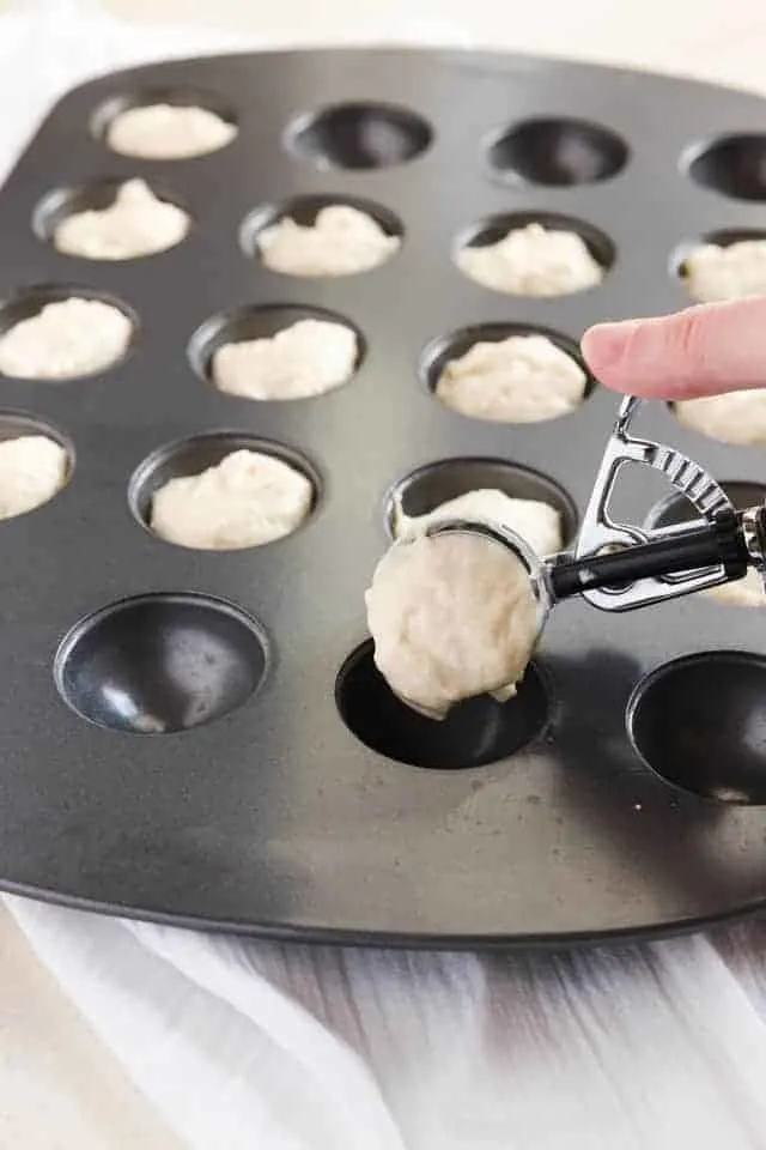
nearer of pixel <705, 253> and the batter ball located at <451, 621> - the batter ball located at <451, 621>
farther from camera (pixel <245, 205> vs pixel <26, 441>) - pixel <245, 205>
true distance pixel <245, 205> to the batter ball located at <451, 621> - 0.239 m
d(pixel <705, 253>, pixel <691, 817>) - 0.230 m
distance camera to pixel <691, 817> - 0.443 m
